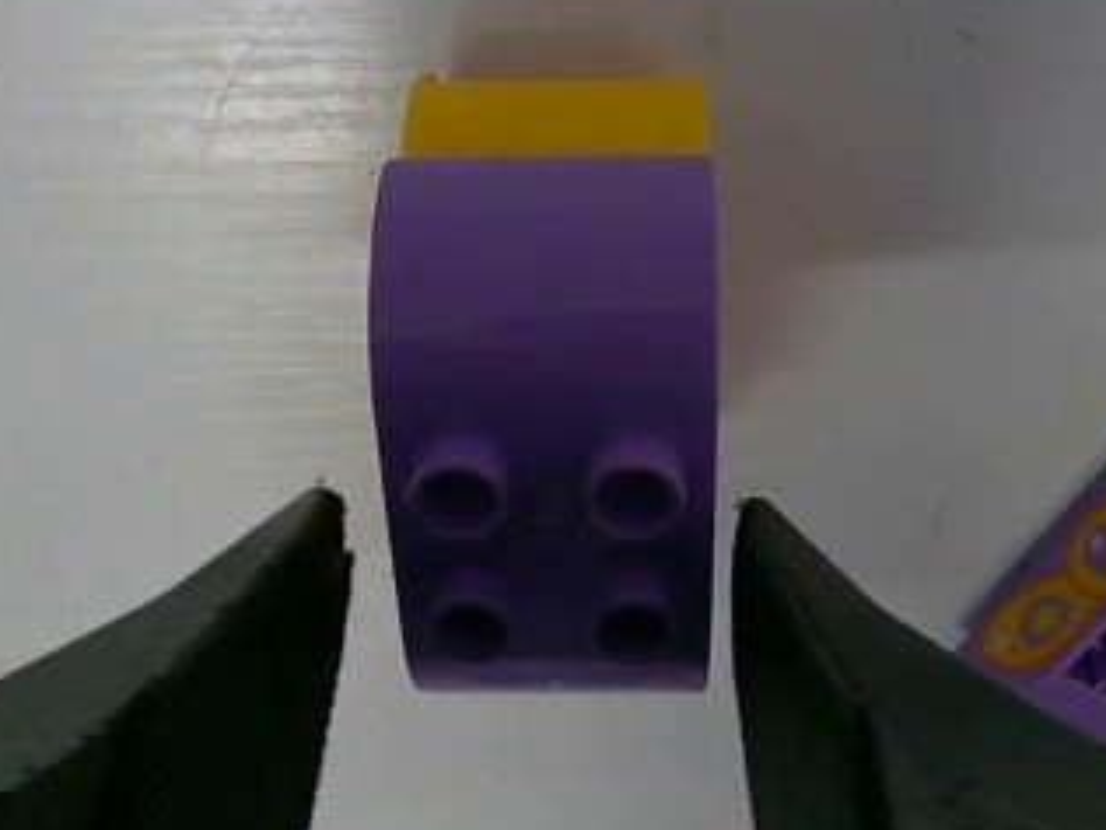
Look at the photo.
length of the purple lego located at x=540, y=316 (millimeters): 49
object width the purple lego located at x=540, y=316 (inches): 1.2
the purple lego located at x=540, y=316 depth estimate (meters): 0.120
